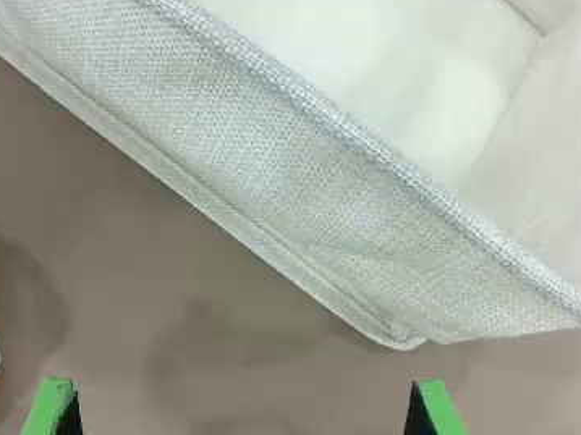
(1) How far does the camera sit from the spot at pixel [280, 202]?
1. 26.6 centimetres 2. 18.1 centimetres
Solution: 2
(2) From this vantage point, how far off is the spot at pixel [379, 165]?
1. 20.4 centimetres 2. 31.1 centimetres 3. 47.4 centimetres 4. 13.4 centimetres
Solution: 4
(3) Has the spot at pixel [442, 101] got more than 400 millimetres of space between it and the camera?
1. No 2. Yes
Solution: 1
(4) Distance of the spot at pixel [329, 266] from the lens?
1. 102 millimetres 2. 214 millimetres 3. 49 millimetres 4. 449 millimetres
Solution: 2
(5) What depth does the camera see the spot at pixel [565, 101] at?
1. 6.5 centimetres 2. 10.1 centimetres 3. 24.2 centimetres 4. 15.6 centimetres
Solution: 3
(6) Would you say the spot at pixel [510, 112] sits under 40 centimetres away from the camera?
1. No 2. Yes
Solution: 2
